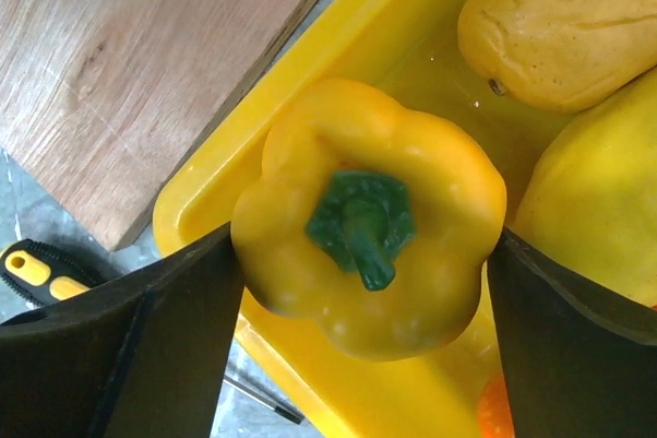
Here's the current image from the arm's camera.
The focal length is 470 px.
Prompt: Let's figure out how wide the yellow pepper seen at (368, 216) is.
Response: 6.0 cm.

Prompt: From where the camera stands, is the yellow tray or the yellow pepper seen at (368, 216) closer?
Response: The yellow pepper.

